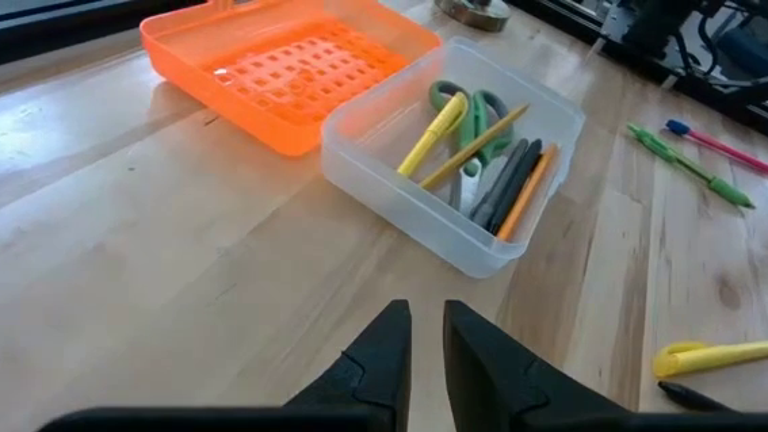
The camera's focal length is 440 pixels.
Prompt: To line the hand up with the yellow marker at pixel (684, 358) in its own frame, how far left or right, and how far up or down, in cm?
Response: 15.9 cm right, 9.1 cm down

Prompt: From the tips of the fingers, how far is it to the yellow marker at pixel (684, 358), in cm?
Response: 21.8 cm

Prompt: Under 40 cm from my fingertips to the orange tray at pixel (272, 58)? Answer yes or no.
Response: yes

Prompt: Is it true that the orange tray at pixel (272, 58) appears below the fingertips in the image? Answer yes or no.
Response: no

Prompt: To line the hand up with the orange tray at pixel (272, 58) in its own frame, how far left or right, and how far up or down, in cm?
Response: 10.3 cm left, 7.7 cm up

